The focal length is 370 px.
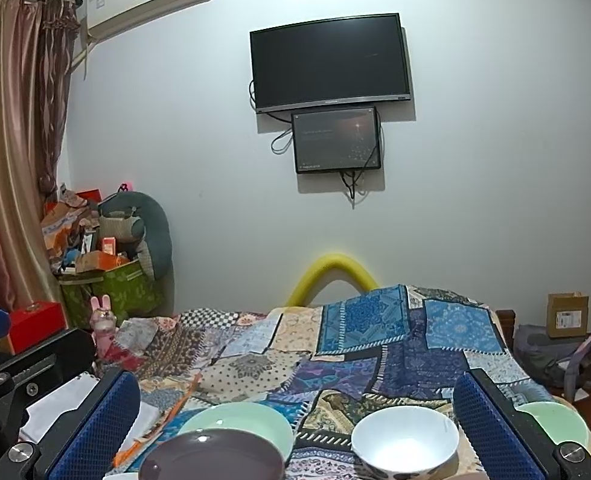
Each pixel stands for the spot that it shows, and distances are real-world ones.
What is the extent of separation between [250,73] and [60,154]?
1334 millimetres

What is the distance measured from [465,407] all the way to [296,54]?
1.773m

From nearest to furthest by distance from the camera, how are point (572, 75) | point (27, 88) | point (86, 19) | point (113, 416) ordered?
1. point (113, 416)
2. point (572, 75)
3. point (27, 88)
4. point (86, 19)

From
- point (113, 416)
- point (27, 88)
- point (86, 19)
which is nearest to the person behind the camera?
point (113, 416)

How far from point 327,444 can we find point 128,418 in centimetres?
45.9

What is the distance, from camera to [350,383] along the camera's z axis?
0.701 meters

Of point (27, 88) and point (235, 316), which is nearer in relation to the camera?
point (235, 316)

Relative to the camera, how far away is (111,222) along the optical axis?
1845 mm

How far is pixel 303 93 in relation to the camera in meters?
1.636

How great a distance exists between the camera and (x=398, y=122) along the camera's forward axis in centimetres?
162.9

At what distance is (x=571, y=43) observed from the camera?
52.05 inches

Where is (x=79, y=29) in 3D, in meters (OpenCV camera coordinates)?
(-1.452, -1.464, 1.932)

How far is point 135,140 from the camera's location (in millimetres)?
1958

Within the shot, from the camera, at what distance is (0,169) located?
147.9 cm

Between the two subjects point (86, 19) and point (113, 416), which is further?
point (86, 19)

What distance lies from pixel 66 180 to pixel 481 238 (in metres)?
2.444

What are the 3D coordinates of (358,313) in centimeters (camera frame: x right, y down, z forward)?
(17.5, 20.2, 100.8)

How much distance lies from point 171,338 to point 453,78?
1.638 metres

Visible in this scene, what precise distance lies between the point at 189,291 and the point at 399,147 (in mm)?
1347

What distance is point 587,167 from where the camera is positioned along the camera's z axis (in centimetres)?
142.3

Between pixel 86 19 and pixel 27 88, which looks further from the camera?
pixel 86 19

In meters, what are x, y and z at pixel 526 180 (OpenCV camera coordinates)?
(1.095, -0.306, 1.524)

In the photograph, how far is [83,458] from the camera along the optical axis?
7.0 centimetres
